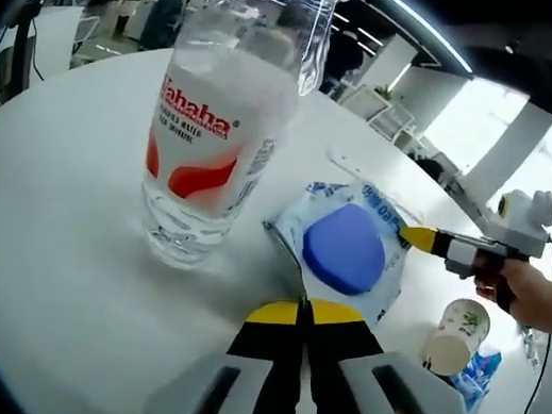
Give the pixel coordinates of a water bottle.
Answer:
(220,123)

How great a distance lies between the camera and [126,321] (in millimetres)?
90

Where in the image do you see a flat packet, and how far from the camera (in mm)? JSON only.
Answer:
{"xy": [343, 250], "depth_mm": 154}

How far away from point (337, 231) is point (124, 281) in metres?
0.151

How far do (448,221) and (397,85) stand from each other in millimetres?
6105

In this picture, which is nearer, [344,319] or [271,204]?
[344,319]

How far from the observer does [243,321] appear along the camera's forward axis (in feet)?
0.411

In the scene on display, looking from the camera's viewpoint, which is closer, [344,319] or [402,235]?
[344,319]

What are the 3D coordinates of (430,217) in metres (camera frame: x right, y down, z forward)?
(0.377, 0.028, 0.459)

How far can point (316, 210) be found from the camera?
0.176 m

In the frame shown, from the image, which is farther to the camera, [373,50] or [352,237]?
[373,50]

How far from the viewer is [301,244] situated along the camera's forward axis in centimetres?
14.8

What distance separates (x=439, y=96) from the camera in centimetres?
337.6

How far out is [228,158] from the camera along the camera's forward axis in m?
0.071

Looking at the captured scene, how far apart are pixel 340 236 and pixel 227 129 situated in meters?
0.126

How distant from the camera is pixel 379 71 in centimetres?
422.1

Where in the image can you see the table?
(52, 219)

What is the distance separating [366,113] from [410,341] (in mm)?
2162

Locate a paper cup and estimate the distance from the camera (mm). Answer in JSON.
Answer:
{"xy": [455, 334], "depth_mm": 128}

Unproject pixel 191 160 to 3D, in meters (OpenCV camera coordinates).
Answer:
(-0.029, -0.016, 0.073)

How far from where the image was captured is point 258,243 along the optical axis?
0.174 metres
